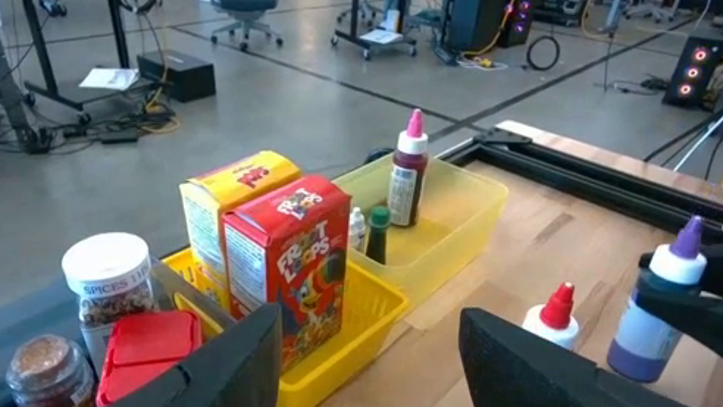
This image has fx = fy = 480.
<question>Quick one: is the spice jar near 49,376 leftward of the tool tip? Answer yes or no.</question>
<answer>Yes</answer>
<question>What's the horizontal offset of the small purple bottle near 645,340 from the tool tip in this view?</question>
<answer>Right: 0.196 metres</answer>
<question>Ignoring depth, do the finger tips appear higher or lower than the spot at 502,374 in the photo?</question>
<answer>Higher</answer>
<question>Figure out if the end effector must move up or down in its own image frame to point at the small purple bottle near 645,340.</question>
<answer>Down</answer>
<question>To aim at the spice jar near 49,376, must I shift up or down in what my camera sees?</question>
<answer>Down</answer>
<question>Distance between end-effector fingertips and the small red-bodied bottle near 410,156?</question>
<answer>~0.365 metres</answer>
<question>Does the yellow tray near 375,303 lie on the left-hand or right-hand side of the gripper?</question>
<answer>Right</answer>
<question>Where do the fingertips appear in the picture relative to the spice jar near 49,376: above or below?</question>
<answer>Above</answer>
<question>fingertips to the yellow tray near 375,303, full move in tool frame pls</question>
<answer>Right: 0.022 metres; down: 0.101 metres; forward: 0.208 metres</answer>
